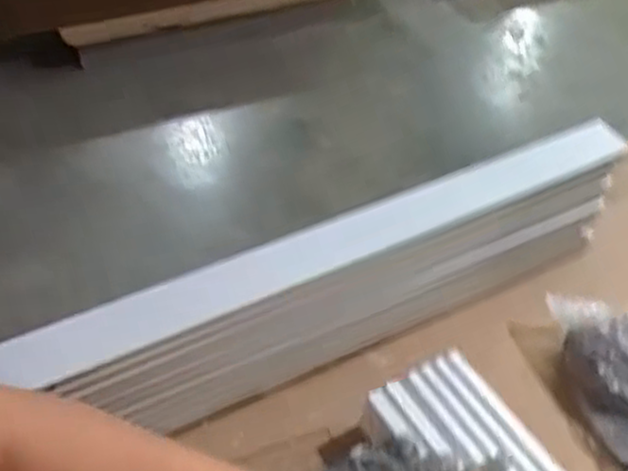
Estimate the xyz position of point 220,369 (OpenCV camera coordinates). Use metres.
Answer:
(-0.083, 0.120, 0.675)

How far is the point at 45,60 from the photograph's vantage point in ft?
8.674

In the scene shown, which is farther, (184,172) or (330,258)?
(184,172)

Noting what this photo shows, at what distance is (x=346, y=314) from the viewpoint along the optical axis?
2.344 ft

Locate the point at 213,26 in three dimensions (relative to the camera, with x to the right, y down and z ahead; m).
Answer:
(-0.373, -0.772, 2.796)

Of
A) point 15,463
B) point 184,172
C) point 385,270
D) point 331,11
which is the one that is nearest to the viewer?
point 15,463

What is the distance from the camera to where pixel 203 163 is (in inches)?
96.83

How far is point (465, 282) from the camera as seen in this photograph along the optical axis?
0.808 meters

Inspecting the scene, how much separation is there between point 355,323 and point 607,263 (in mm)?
459

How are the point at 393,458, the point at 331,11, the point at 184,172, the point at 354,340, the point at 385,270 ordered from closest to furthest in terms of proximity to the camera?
the point at 393,458, the point at 385,270, the point at 354,340, the point at 184,172, the point at 331,11

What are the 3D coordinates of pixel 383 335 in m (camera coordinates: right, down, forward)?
(0.073, 0.104, 0.787)

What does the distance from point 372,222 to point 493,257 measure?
0.599ft

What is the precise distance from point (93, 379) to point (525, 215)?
0.450 meters

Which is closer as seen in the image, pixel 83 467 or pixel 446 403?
pixel 83 467

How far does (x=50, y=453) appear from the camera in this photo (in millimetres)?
438

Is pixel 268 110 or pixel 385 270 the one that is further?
pixel 268 110

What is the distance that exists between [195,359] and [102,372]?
0.273ft

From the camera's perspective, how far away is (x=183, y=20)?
9.178 ft

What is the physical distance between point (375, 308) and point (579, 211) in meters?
0.271

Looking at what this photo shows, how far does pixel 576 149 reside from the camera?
75.6cm

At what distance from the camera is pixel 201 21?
2800mm

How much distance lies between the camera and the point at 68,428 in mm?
445

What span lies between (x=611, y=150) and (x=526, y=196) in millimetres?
113
